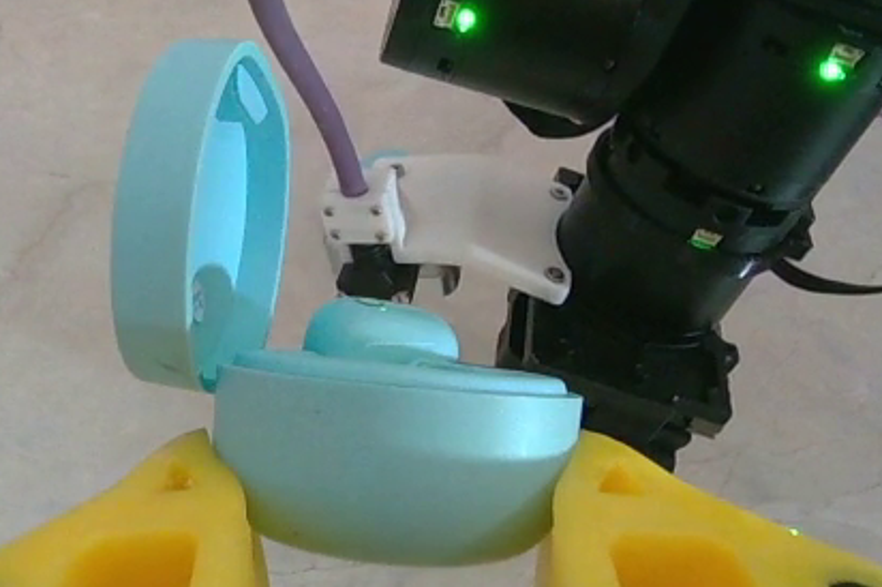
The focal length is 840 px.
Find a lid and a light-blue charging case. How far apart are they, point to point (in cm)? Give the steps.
Lid: pixel (202, 159), depth ≈ 8.2 cm
Light-blue charging case: pixel (373, 448), depth ≈ 7.4 cm
Gap across the image ≈ 3.1 cm
Depth gap = 8.2 - 7.4 = 0.8 cm
Total distance = √(gap across the image² + depth gap²) = √(3.1² + 0.8²) = 3.2 cm
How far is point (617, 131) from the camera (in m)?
0.234
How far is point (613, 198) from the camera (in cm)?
23.3
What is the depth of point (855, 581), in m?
0.061
